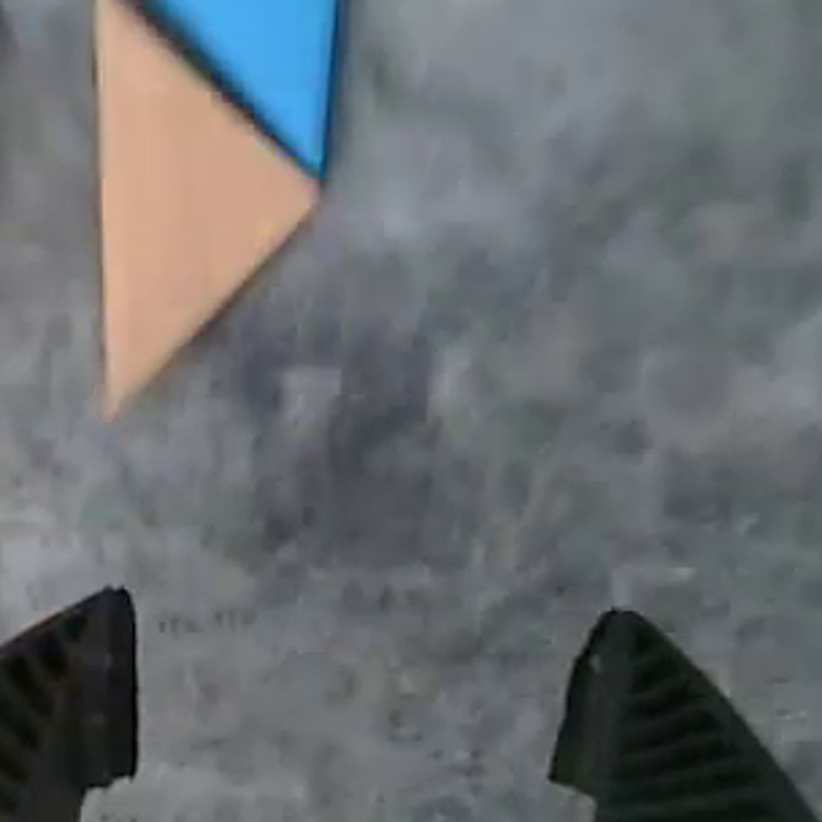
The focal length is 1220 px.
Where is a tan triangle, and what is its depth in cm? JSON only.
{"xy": [201, 196], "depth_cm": 13.6}
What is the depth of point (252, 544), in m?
0.15
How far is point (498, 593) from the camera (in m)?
0.15
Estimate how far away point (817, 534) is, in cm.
15.1
